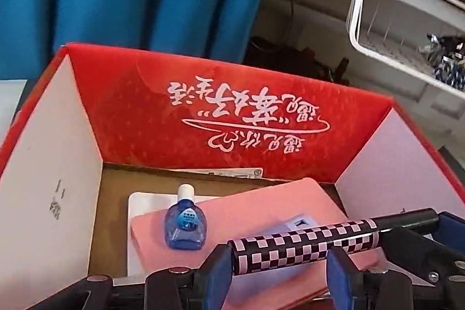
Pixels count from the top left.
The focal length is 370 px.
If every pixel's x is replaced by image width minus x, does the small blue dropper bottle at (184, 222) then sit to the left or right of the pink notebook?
right

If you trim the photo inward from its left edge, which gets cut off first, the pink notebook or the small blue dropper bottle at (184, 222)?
the small blue dropper bottle

